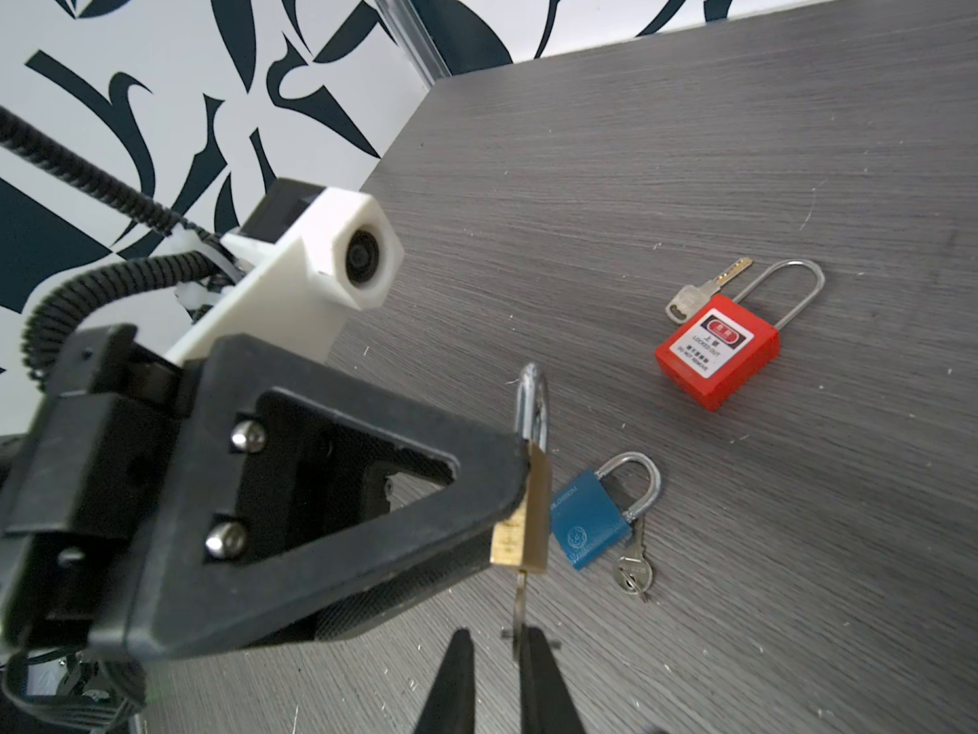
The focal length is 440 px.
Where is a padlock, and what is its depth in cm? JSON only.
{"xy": [725, 342], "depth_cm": 22.3}
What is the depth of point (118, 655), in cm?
8.5
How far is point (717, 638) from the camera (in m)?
0.19
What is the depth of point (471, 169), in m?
0.48
